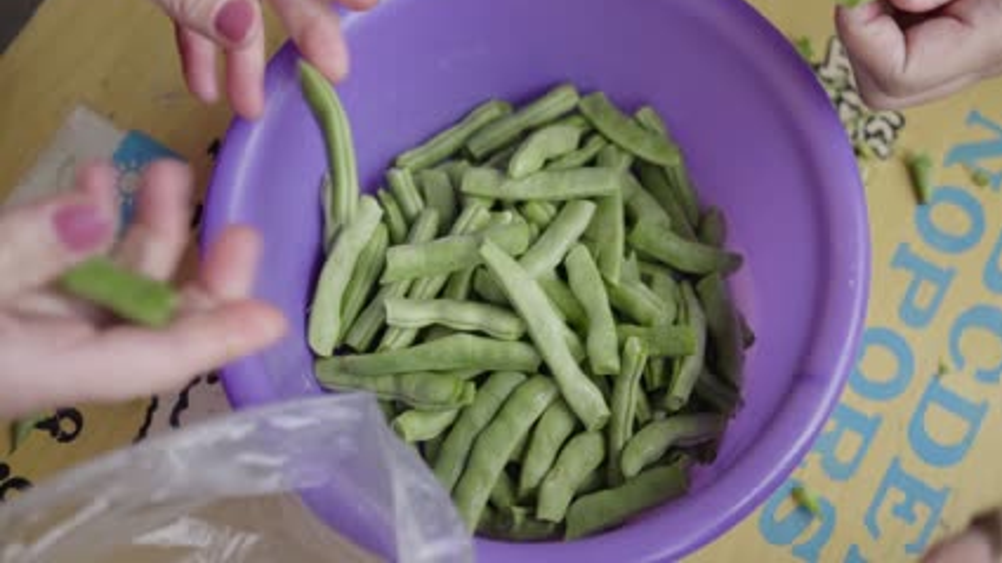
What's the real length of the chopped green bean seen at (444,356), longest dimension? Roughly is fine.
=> I'd guess 8 centimeters.
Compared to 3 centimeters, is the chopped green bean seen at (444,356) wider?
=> No.
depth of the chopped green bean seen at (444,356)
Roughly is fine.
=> That's 71 centimeters.
